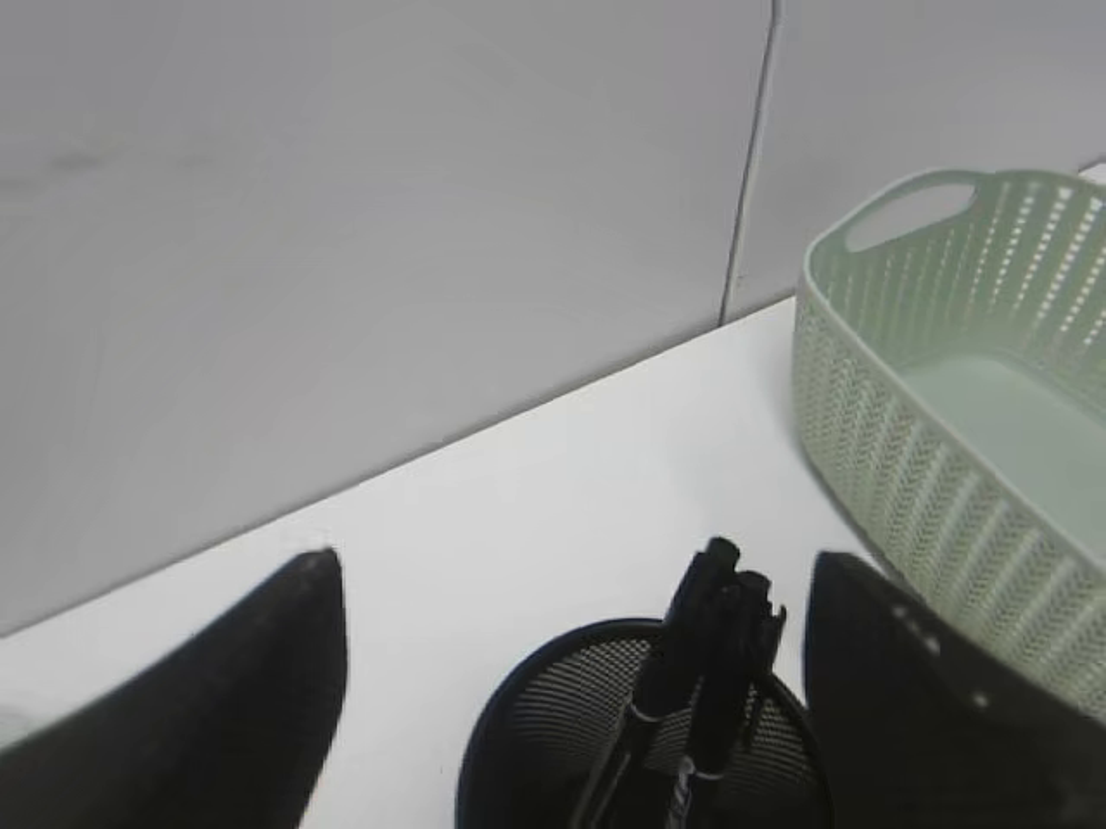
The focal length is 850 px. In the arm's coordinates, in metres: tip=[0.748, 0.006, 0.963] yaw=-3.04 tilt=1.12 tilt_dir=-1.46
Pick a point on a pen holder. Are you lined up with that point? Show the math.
Pen holder: pixel (543, 729)
Spot straight below the gripper: (571, 819)
Error right in the image ~ -0.006 m
Error up in the image ~ 0.018 m
Image right, in the arm's axes = (cos(yaw), sin(yaw)) = (cos(-3.04), sin(-3.04)) = (-0.995, -0.101)
Image up, in the arm's axes = (-sin(yaw), cos(yaw)) = (0.101, -0.995)
Move = error right * image right + error up * image up = -0.006 * (-0.995, -0.101) + 0.018 * (0.101, -0.995) = (0.008, -0.017) m
New position = tip + move = (0.748, 0.006) + (0.008, -0.017) = (0.756, -0.011) m
Distance to move = sqrt(0.008**2 + (-0.017)**2) = 0.019 m
Lined up (within 0.02 m)? 0.019 < 0.02, so yes
